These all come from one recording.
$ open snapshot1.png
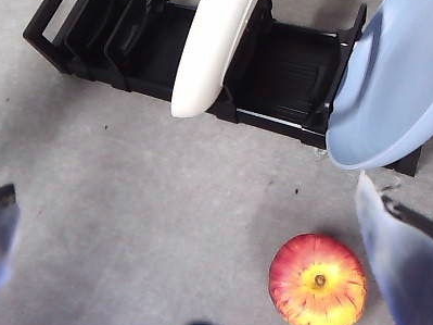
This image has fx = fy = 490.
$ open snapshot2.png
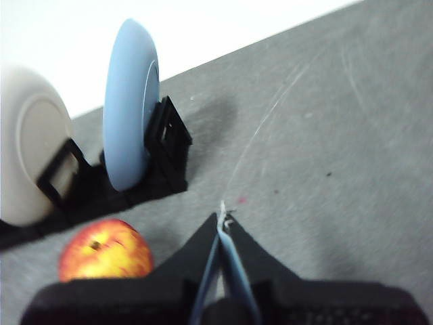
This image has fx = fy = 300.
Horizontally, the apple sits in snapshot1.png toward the right.
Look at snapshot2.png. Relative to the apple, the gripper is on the right.
